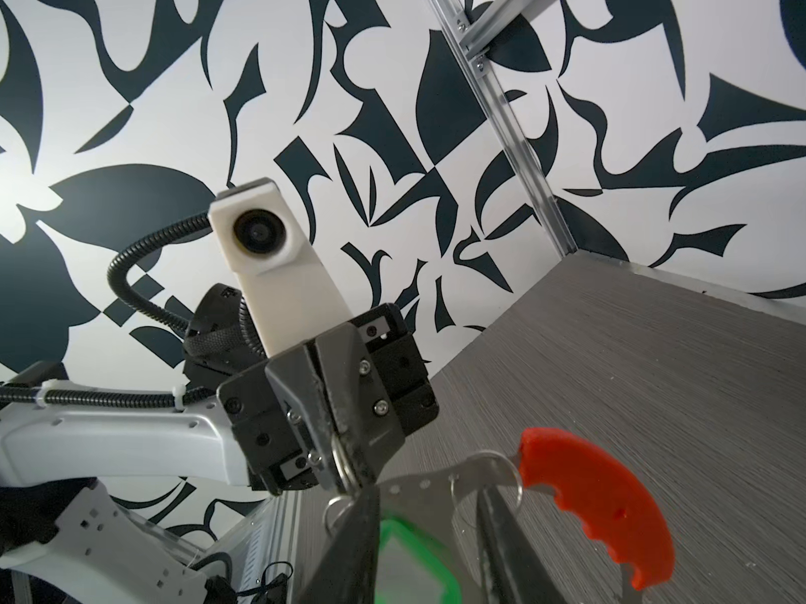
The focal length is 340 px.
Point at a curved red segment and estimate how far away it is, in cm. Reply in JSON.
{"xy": [599, 492], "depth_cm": 10.6}
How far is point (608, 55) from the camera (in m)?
0.39
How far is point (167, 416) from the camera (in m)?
0.27
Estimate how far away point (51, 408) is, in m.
0.26
